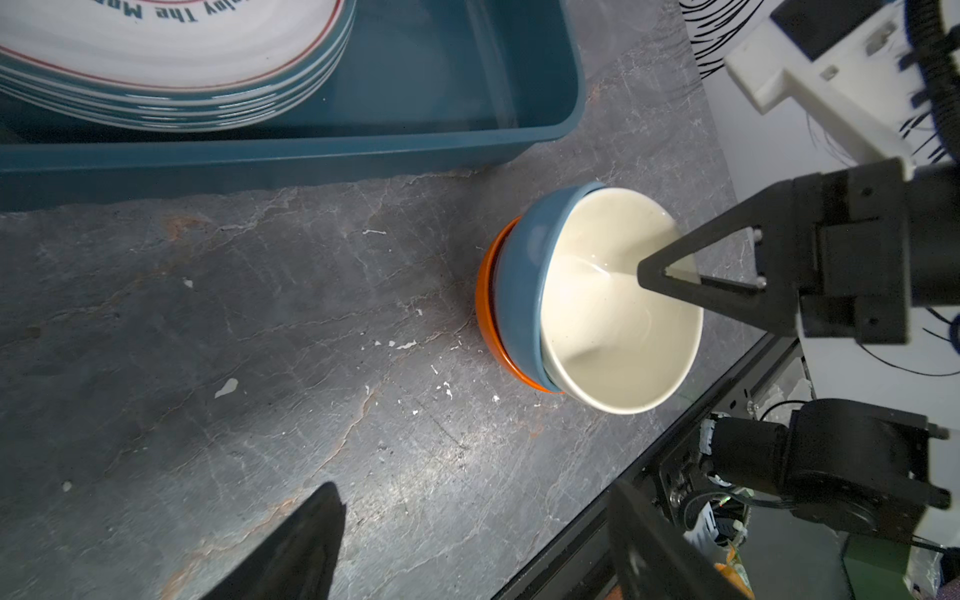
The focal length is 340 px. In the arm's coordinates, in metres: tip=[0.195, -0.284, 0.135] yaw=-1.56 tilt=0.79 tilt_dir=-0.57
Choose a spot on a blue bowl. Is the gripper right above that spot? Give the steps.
Blue bowl: at (525, 255)
Where the gripper would land: (369, 427)
Error right in the picture ~ 0.051 m
Error up in the picture ~ 0.085 m
Picture right, in the arm's axes = (cos(yaw), sin(yaw)) = (cos(-1.56), sin(-1.56)) = (0.011, -1.000)
Picture up, in the arm's axes = (-sin(yaw), cos(yaw)) = (1.000, 0.011)
Move = error right * picture right + error up * picture up = 0.051 * (0.011, -1.000) + 0.085 * (1.000, 0.011) = (0.086, -0.050) m
Goal = tip + move = (0.195, -0.284) + (0.086, -0.050) = (0.281, -0.334) m
Length of the move = sqrt(0.086**2 + (-0.050)**2) = 0.099 m
Lined up (within 0.02 m)? 0.099 >= 0.02, so no
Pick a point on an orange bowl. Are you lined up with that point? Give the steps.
Orange bowl: at (485, 301)
Where the gripper would land: (369, 427)
Error right in the picture ~ 0.051 m
Error up in the picture ~ 0.069 m
Picture right, in the arm's axes = (cos(yaw), sin(yaw)) = (cos(-1.56), sin(-1.56)) = (0.011, -1.000)
Picture up, in the arm's axes = (-sin(yaw), cos(yaw)) = (1.000, 0.011)
Move = error right * picture right + error up * picture up = 0.051 * (0.011, -1.000) + 0.069 * (1.000, 0.011) = (0.070, -0.050) m
Goal = tip + move = (0.195, -0.284) + (0.070, -0.050) = (0.265, -0.334) m
Length of the move = sqrt(0.070**2 + (-0.050)**2) = 0.086 m
Lined up (within 0.02 m)? 0.086 >= 0.02, so no
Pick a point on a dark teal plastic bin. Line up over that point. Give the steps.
Dark teal plastic bin: at (455, 84)
Where the gripper would land: (369, 427)
Error right in the picture ~ 0.053 m
Error up in the picture ~ 0.241 m
Picture right, in the arm's axes = (cos(yaw), sin(yaw)) = (cos(-1.56), sin(-1.56)) = (0.011, -1.000)
Picture up, in the arm's axes = (-sin(yaw), cos(yaw)) = (1.000, 0.011)
Move = error right * picture right + error up * picture up = 0.053 * (0.011, -1.000) + 0.241 * (1.000, 0.011) = (0.242, -0.050) m
Goal = tip + move = (0.195, -0.284) + (0.242, -0.050) = (0.437, -0.334) m
Length of the move = sqrt(0.242**2 + (-0.050)**2) = 0.247 m
Lined up to begin with (within 0.02 m)? 0.247 >= 0.02, so no
